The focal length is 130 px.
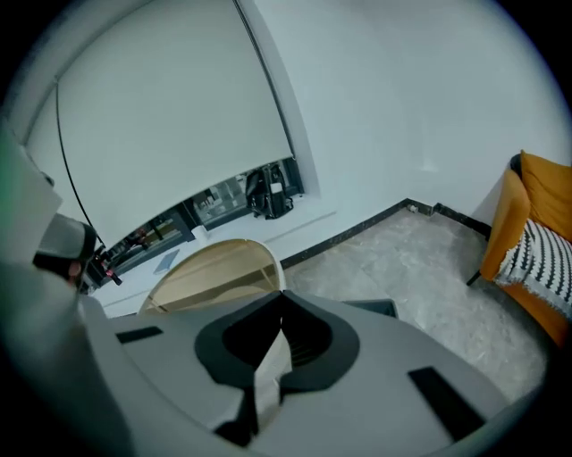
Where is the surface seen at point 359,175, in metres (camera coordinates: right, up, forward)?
(0.490, 0.338, 0.786)

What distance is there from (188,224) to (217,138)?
2.023 ft

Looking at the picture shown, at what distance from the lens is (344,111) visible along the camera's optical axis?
0.584 m

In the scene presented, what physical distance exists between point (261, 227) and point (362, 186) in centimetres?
72.1

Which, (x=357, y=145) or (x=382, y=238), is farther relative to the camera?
(x=382, y=238)

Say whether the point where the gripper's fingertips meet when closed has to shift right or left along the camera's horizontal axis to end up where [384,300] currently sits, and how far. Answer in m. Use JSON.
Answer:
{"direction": "right", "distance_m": 0.301}

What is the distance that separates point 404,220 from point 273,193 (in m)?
1.135

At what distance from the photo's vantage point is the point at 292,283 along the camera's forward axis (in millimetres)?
820

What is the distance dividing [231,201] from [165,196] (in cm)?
49.4

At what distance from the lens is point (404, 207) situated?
1.072m

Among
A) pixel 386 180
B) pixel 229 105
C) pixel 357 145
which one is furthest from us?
pixel 386 180

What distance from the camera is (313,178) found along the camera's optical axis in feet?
2.527

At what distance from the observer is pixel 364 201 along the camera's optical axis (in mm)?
887

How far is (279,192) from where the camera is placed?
0.722m

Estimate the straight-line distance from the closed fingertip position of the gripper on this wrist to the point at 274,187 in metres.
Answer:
0.667

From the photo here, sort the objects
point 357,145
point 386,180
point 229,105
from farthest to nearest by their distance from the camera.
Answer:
point 386,180, point 357,145, point 229,105

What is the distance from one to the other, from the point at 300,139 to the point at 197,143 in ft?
1.947

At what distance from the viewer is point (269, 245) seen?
818 millimetres

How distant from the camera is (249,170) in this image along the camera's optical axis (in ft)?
2.545

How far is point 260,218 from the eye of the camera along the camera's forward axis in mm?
860

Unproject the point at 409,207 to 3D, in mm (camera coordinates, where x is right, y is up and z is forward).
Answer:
(1190, 186, 1010)

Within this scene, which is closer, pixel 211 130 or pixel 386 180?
pixel 211 130

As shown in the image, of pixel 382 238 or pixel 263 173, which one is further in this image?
pixel 382 238

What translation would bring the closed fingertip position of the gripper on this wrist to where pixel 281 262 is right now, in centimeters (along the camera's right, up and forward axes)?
(-1.2, -19.2, 79.7)

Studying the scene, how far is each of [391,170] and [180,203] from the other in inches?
63.04

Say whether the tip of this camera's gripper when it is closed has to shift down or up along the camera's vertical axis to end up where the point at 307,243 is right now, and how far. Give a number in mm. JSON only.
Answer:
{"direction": "down", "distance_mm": 56}

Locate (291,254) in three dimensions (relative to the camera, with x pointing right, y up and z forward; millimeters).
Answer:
(48, -188, 897)
